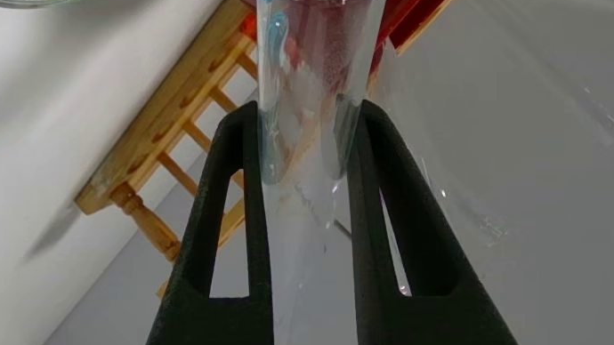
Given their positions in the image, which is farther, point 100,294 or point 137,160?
point 100,294

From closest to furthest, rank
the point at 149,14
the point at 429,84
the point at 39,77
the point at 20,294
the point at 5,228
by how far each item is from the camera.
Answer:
the point at 39,77 → the point at 149,14 → the point at 5,228 → the point at 20,294 → the point at 429,84

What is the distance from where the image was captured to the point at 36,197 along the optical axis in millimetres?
302

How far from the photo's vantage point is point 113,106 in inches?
11.54

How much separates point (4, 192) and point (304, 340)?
38.2 cm

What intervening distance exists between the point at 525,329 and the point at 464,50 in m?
0.246

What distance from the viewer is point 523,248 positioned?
1.675ft

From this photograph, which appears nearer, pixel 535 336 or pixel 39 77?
pixel 39 77

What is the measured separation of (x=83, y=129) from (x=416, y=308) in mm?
234

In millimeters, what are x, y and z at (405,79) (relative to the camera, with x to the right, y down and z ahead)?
(83, -81, 505)

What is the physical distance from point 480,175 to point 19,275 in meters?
0.372

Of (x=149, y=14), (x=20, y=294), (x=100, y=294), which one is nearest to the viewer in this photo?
(x=149, y=14)

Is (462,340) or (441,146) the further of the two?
(441,146)

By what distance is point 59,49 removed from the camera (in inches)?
8.13

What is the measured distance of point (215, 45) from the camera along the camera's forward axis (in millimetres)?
310

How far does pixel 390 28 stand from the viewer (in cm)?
16.1

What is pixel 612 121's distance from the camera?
0.472 metres

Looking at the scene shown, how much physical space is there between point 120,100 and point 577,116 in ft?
1.185

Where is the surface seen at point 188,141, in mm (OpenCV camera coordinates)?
(-103, -27, 490)

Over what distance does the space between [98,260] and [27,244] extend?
0.700 ft

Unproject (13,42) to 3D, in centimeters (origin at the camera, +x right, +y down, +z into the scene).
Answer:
(-9.6, -4.3, 18.0)

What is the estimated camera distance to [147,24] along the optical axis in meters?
0.251

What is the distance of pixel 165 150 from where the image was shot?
1.265 feet
